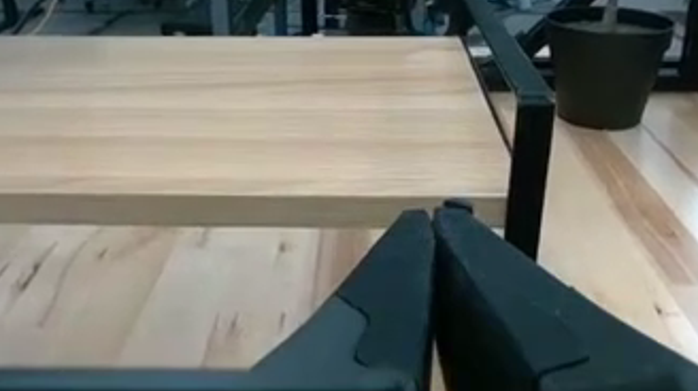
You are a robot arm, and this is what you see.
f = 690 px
> Work out how far the plant pot at (x=607, y=60) is from the camera's viewpoint. Measure in inches.
Roughly 24.4 inches from the viewpoint.
> check: width of the plant pot at (x=607, y=60) < 7.8 inches?
Yes.
